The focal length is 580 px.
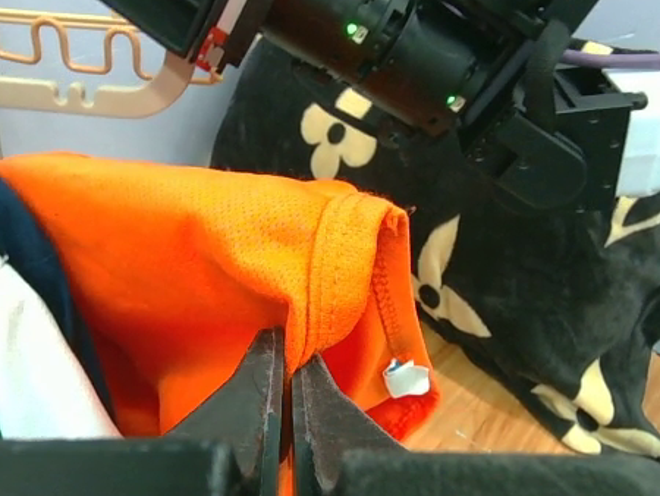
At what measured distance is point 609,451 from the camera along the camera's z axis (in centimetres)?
60.0

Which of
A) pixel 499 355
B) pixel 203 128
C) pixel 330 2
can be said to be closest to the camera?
pixel 330 2

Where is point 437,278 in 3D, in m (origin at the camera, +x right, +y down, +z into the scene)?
(0.117, 0.033, 0.634)

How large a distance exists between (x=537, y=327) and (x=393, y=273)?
488 mm

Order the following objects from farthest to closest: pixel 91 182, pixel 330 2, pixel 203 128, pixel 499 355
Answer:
pixel 203 128 > pixel 499 355 > pixel 330 2 > pixel 91 182

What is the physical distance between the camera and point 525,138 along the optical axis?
274mm

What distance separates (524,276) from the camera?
58.1 centimetres

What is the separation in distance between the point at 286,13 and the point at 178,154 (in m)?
0.662

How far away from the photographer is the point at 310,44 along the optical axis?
0.879 ft

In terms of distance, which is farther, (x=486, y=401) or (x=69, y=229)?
(x=486, y=401)

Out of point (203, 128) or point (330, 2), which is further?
point (203, 128)

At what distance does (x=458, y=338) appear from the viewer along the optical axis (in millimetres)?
670

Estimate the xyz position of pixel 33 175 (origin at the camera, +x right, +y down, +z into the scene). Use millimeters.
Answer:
(-90, -22, 167)

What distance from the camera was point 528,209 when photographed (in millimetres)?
308

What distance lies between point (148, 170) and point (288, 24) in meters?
0.136

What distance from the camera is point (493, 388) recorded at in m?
0.661

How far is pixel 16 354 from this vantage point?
144 mm

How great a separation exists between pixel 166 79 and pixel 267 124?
0.455 meters

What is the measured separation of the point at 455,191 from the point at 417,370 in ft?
1.544

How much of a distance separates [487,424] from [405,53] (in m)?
0.468

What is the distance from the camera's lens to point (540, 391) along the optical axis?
2.048 ft

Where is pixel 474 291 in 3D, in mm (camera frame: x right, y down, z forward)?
(151, 46, 613)

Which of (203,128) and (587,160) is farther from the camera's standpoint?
(203,128)
